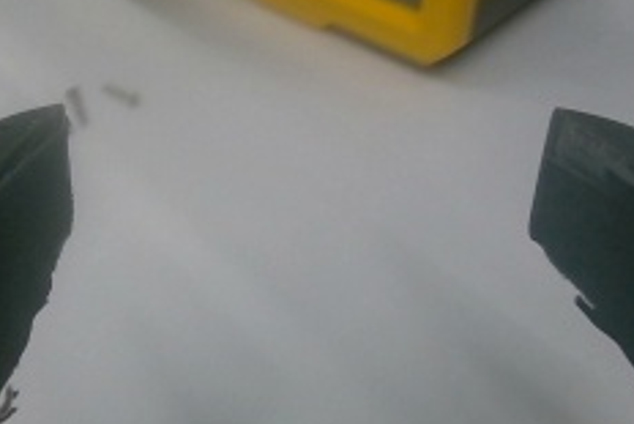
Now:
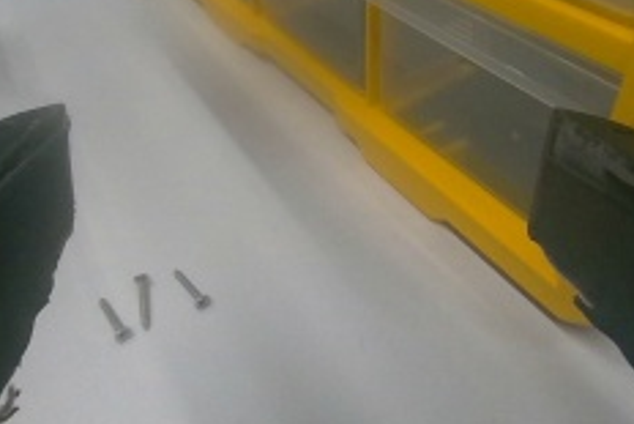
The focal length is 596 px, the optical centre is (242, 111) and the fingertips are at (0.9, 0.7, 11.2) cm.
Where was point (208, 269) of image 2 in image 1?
[132, 82]
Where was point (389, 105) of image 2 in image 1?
out of view
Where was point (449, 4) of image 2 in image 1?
out of view
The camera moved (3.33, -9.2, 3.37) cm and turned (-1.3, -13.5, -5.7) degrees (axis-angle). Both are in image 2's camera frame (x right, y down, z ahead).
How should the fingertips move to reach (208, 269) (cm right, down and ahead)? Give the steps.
In image 1: (132, 82)
Lens distortion: small
Without the rotation = (132, 82) rotated by (1.3, 13.5, 5.7) degrees = (277, 65)
Parallax in y = 65 - 269 = -204 px
Pixels from centre = 65 - 111 = -46 px
Depth = (focal length × move down - pixels from centre × move ahead) / parallax = (596 × (-9.2) - (-46) × 3.37) / (-204) = (-5483.2 - (-155.02)) / (-204) = -5328.18 / (-204) = 26.1 cm
Right of the camera = (x - centre x) × depth / focal length = (208 - 242) × 26.1 / 596 = -1.5 cm
Down from the camera = (y - centre y) × depth / focal length = (269 - 111) × 26.1 / 596 = 6.9 cm
From the fingertips = (right, down, depth) - fingertips = (-1.5, 6.9, 26.1) - (0.9, 0.7, 11.2) = (-2.4, 6.2, 14.9) cm
Between the fingers? no
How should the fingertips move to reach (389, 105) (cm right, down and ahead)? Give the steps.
In image 1: out of view, so can't triangulate
Depth ≈ 29.0 cm
Right of the camera = (x - centre x) × depth / focal length = (389 - 242) × 29.0 / 596 = 7.2 cm
Down from the camera = (y - centre y) × depth / focal length = (105 - 111) × 29.0 / 596 = -0.3 cm
From the fingertips = (right, down, depth) - fingertips = (7.2, -0.3, 29.0) - (0.9, 0.7, 11.2) = (6.3, -1.0, 17.8) cm
Between the fingers? no
